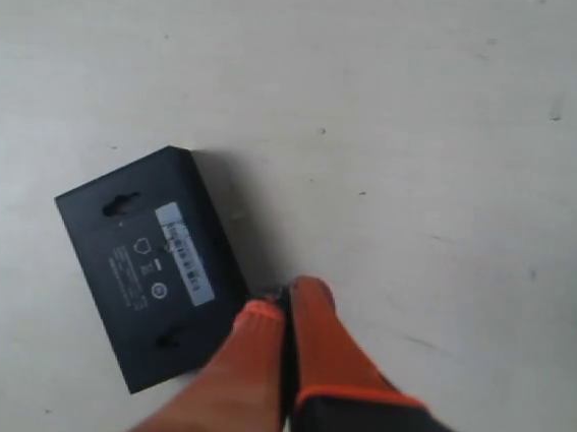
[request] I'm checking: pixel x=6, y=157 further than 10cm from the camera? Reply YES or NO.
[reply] YES.
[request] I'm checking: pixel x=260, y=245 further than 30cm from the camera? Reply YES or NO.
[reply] NO.
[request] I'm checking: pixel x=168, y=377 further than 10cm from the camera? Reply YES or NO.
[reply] YES.
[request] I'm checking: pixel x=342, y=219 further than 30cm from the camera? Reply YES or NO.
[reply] NO.
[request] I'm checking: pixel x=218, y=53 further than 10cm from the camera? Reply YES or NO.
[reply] YES.
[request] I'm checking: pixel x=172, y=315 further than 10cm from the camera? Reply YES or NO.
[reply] YES.
